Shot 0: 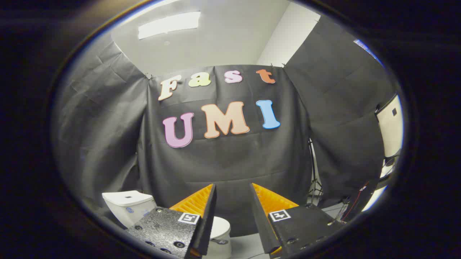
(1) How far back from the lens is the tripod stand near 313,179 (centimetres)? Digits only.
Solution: 85.2
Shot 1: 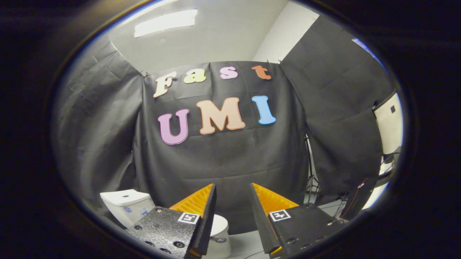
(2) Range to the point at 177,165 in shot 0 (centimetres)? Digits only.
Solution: 73.3
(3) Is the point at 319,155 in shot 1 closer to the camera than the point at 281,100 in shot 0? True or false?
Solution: true
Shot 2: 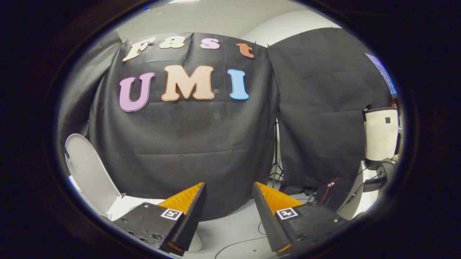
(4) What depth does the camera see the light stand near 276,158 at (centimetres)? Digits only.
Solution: 105.4
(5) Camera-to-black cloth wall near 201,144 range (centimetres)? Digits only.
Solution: 68.0
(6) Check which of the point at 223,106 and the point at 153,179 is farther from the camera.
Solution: point at 223,106
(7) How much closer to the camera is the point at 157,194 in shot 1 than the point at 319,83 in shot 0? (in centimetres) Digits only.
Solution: 15.3
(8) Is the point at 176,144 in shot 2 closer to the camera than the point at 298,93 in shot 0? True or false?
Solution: true
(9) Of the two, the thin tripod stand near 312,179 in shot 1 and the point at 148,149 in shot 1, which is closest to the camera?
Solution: point at 148,149 in shot 1
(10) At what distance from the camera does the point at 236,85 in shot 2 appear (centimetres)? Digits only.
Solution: 81.0
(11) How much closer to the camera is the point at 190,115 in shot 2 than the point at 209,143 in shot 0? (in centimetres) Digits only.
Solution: 15.3
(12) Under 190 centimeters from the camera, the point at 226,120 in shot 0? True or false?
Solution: true
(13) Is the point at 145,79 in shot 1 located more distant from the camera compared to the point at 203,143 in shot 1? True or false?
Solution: true
